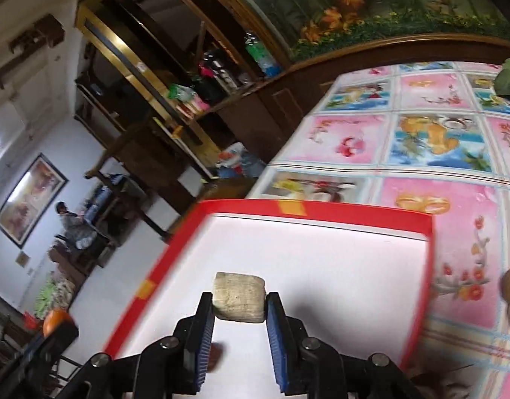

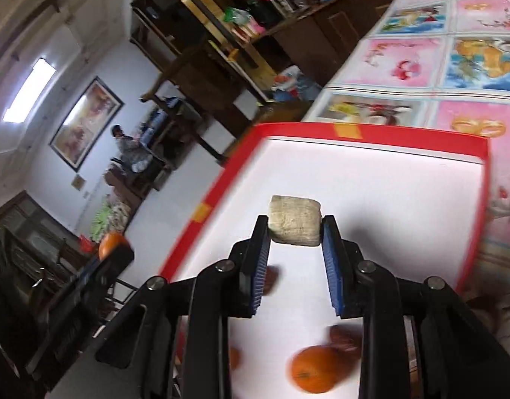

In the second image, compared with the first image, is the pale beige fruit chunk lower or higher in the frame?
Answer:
higher
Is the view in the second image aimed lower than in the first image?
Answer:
yes
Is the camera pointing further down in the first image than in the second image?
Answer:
no
